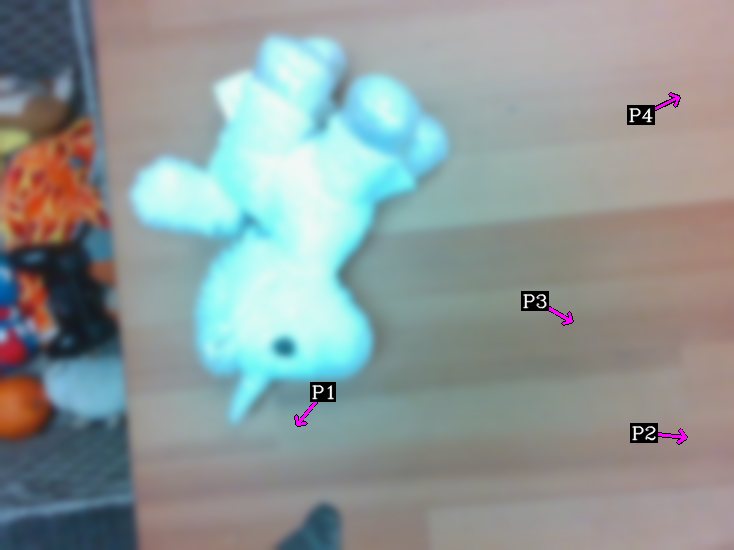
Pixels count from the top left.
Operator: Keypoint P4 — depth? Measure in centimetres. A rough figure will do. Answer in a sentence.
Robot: From the viewpoint of this photo, keypoint P4 is 44 cm away.
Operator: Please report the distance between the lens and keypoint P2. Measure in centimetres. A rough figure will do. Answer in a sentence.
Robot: From the lens, keypoint P2 is about 43 cm away.
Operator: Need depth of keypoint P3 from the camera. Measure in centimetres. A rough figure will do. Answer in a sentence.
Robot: Looking through the camera, keypoint P3 is about 44 cm away.
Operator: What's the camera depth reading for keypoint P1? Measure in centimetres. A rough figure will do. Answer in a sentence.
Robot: The estimated depth of keypoint P1 from the camera is 44 cm.
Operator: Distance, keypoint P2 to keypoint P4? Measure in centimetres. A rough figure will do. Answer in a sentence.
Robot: Between keypoint P2 and keypoint P4, the distance is 21 cm.
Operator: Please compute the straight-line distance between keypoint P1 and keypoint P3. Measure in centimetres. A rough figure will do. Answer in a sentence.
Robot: The direct distance between keypoint P1 and keypoint P3 works out to 18 cm.
